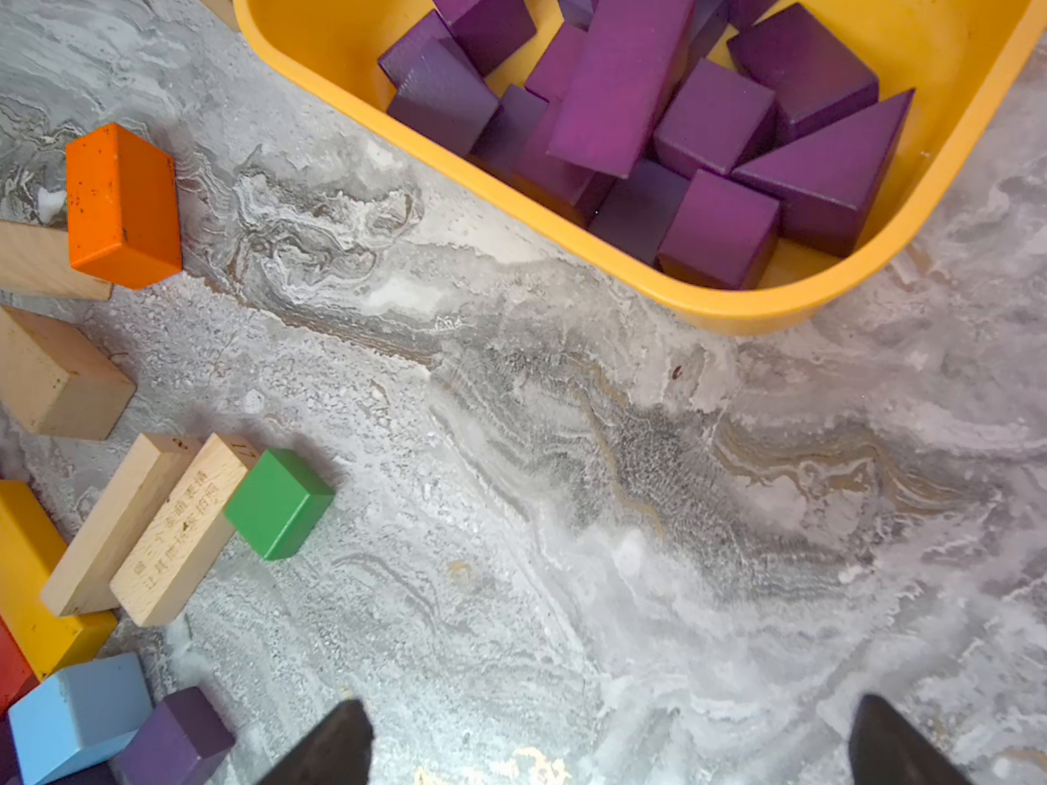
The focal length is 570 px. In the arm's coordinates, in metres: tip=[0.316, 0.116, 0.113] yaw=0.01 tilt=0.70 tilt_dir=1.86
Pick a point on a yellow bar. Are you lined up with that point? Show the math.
Yellow bar: at (13, 546)
Spot straight below the gripper: (671, 632)
Offset right in the image ≈ -0.288 m
Offset up in the image ≈ 0.023 m
Image right, in the arm's axes = (cos(yaw), sin(yaw)) = (cos(0.01), sin(0.01)) = (1.000, 0.010)
Image up, in the arm's axes = (-sin(yaw), cos(yaw)) = (-0.010, 1.000)
Move = offset right × image right + offset up × image up = -0.288 × (1.000, 0.010) + 0.023 × (-0.010, 1.000) = (-0.288, 0.020) m
Target = tip + move = (0.316, 0.116) + (-0.288, 0.020) = (0.028, 0.136) m
Length of the move = √((-0.288)² + 0.020²) = 0.289 m
Lined up (within 0.02 m)? 0.289 ≥ 0.02, so no
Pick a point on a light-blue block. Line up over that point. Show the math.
Light-blue block: at (75, 721)
Spot straight below the gripper: (671, 632)
Offset right in the image ≈ -0.220 m
Offset up in the image ≈ -0.036 m
Image right, in the arm's axes = (cos(yaw), sin(yaw)) = (cos(0.01), sin(0.01)) = (1.000, 0.010)
Image up, in the arm's axes = (-sin(yaw), cos(yaw)) = (-0.010, 1.000)
Move = offset right × image right + offset up × image up = -0.220 × (1.000, 0.010) + (-0.036) × (-0.010, 1.000) = (-0.220, -0.038) m
Target = tip + move = (0.316, 0.116) + (-0.220, -0.038) = (0.096, 0.078) m
Length of the move = √((-0.220)² + (-0.038)²) = 0.223 m
Lined up to begin with (within 0.02 m)? 0.223 ≥ 0.02, so no
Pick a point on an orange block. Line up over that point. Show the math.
Orange block: at (120, 173)
Spot straight below the gripper: (671, 632)
Offset right in the image ≈ -0.237 m
Offset up in the image ≈ 0.173 m
Image right, in the arm's axes = (cos(yaw), sin(yaw)) = (cos(0.01), sin(0.01)) = (1.000, 0.010)
Image up, in the arm's axes = (-sin(yaw), cos(yaw)) = (-0.010, 1.000)
Move = offset right × image right + offset up × image up = -0.237 × (1.000, 0.010) + 0.173 × (-0.010, 1.000) = (-0.239, 0.171) m
Target = tip + move = (0.316, 0.116) + (-0.239, 0.171) = (0.077, 0.287) m
Length of the move = √((-0.239)² + 0.171²) = 0.294 m
Lined up to begin with (within 0.02 m)? 0.294 ≥ 0.02, so no
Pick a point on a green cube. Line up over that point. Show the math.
Green cube: at (277, 507)
Spot straight below the gripper: (671, 632)
Offset right in the image ≈ -0.151 m
Offset up in the image ≈ 0.039 m
Image right, in the arm's axes = (cos(yaw), sin(yaw)) = (cos(0.01), sin(0.01)) = (1.000, 0.010)
Image up, in the arm's axes = (-sin(yaw), cos(yaw)) = (-0.010, 1.000)
Move = offset right × image right + offset up × image up = -0.151 × (1.000, 0.010) + 0.039 × (-0.010, 1.000) = (-0.151, 0.037) m
Target = tip + move = (0.316, 0.116) + (-0.151, 0.037) = (0.165, 0.153) m
Length of the move = √((-0.151)² + 0.037²) = 0.155 m
Lined up to begin with (within 0.02 m)? 0.155 ≥ 0.02, so no
